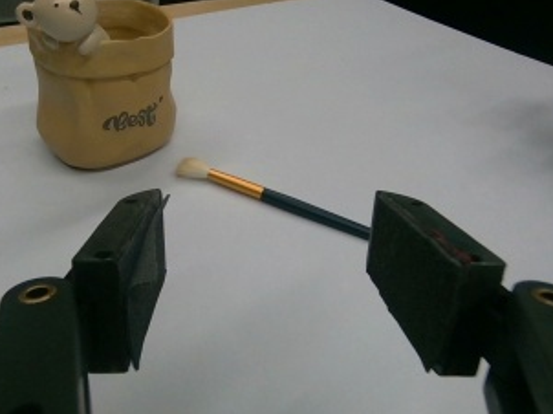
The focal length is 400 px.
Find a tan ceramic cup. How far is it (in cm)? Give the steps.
Location: (107, 103)
Endpoints: (39, 89), (168, 76)
Apparent span = √((168 − 39)² + (89 − 76)²) = 130 px
Physical span ≈ 7.1 cm
Distance from the camera = focal length × physical span / apparent span = 400 × 7.1 / 130 = 21.8 cm
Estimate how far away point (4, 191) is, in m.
0.220
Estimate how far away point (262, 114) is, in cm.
31.6
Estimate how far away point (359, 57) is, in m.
0.427
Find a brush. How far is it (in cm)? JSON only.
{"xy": [193, 169], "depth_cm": 24.5}
